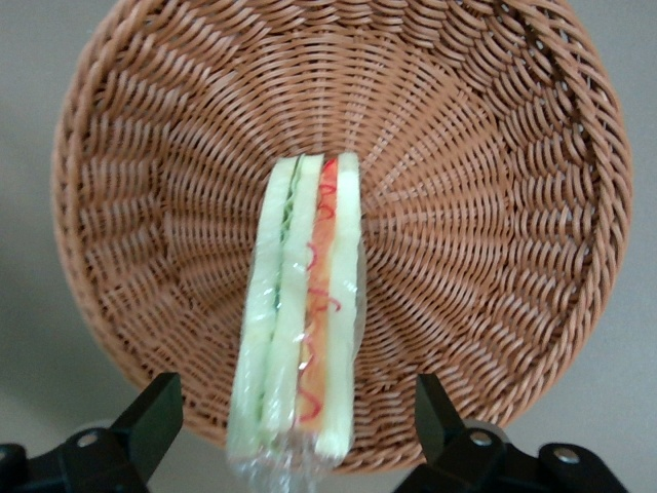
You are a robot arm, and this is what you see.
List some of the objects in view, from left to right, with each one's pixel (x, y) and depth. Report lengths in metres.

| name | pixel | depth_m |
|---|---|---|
| wrapped sandwich | [293, 391] | 0.158 |
| brown wicker basket | [489, 138] | 0.224 |

